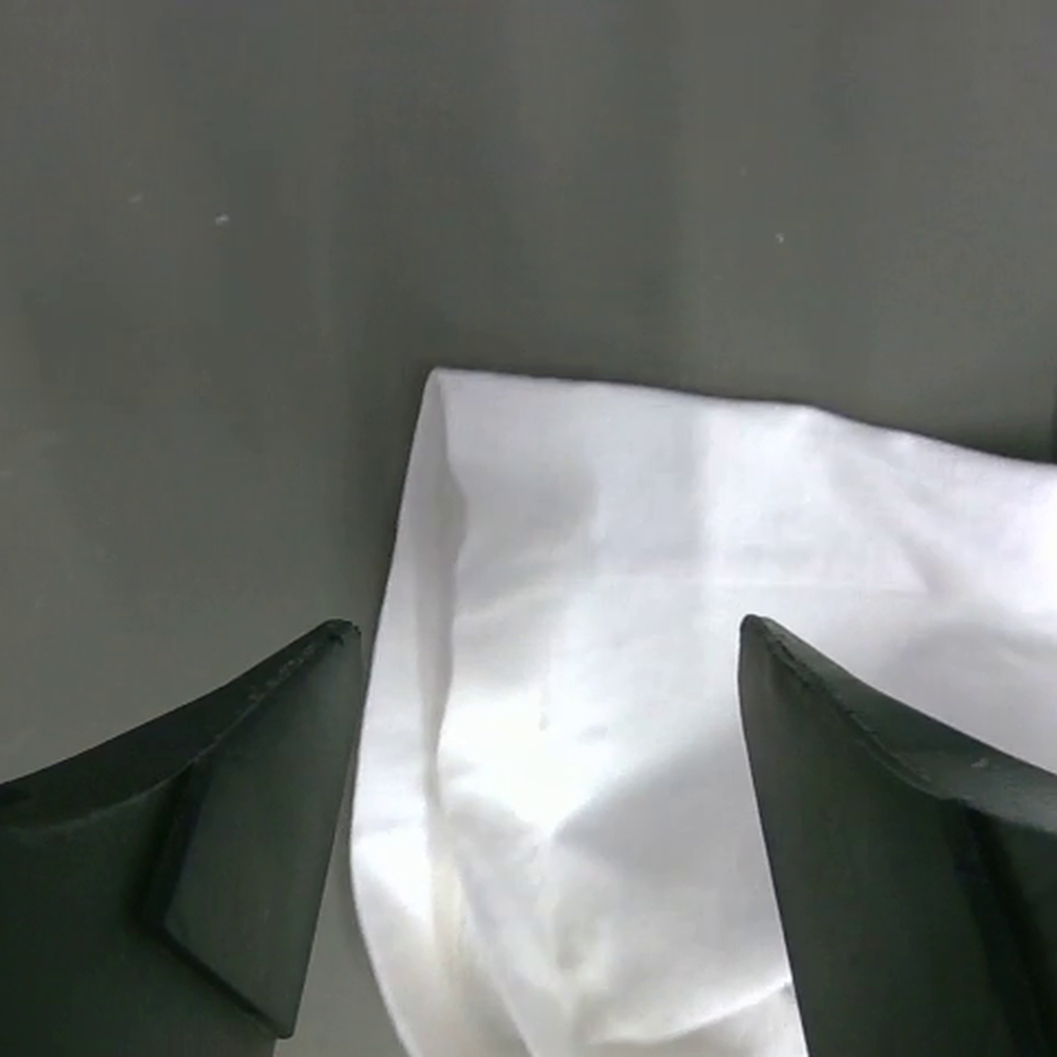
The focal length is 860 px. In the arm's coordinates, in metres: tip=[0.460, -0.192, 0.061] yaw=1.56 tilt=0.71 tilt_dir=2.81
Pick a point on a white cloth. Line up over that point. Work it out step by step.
White cloth: at (564, 897)
Going straight down, the gripper lands at: (503, 585)
Error right in the image ~ 0.014 m
Error up in the image ~ -0.081 m
Image right, in the arm's axes = (cos(yaw), sin(yaw)) = (cos(1.56), sin(1.56)) = (0.011, 1.000)
Image up, in the arm's axes = (-sin(yaw), cos(yaw)) = (-1.000, 0.011)
Move = error right * image right + error up * image up = 0.014 * (0.011, 1.000) + (-0.081) * (-1.000, 0.011) = (0.081, 0.013) m
Target = tip + move = (0.460, -0.192) + (0.081, 0.013) = (0.541, -0.179) m
Length of the move = sqrt(0.081**2 + 0.013**2) = 0.082 m
Lined up before moving (within 0.02 m)? 0.082 >= 0.02, so no
